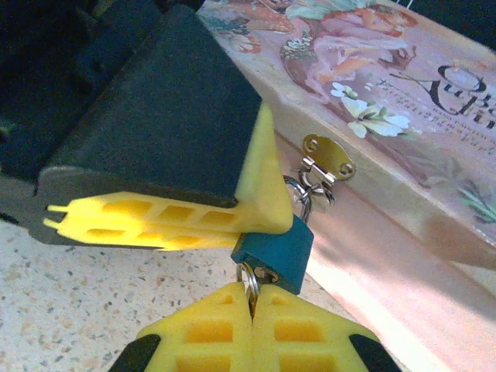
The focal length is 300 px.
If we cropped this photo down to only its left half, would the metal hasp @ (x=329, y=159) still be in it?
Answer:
no
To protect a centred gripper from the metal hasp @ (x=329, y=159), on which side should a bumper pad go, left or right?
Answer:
right
